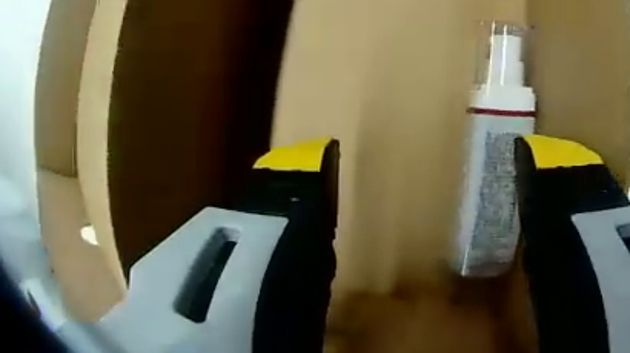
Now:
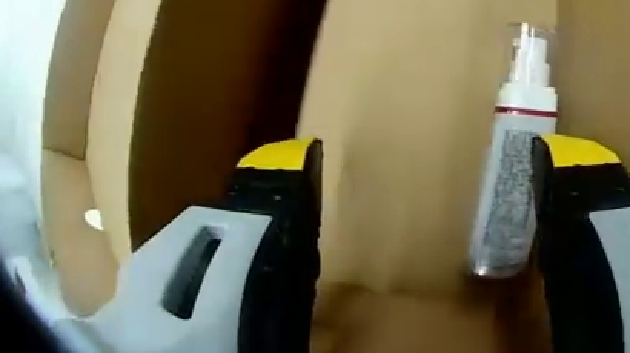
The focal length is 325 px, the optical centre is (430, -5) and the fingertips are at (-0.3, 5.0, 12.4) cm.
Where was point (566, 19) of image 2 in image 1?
[534, 12]
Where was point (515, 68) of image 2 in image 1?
[490, 67]
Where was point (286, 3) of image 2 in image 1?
[252, 11]
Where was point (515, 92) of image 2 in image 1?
[492, 93]
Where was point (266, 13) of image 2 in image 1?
[231, 22]
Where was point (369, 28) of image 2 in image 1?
[336, 31]
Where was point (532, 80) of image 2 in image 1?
[507, 79]
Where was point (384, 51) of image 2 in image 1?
[353, 54]
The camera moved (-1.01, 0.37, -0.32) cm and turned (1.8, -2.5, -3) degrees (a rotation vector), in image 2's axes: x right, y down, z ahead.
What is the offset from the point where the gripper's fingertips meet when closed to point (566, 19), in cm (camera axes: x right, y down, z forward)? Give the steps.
In image 1: (534, 12)
Lens distortion: too large to triangulate
Depth by eye ≈ 15.9 cm
Right of the camera ≈ 7.1 cm
Down from the camera ≈ 1.2 cm
From the fingertips = (right, down, depth) - fingertips = (7.1, 1.2, 15.9) - (-0.3, 5.0, 12.4) = (7.4, -3.8, 3.5) cm
Would the fingertips close on that exact spot? no
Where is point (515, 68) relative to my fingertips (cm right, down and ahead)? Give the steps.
In image 1: (490, 67)
Lens distortion: too large to triangulate
Depth by eye ≈ 14.7 cm
Right of the camera ≈ 4.0 cm
Down from the camera ≈ 3.4 cm
From the fingertips = (right, down, depth) - fingertips = (4.0, 3.4, 14.7) - (-0.3, 5.0, 12.4) = (4.3, -1.6, 2.3) cm
Would the fingertips close on that exact spot? no
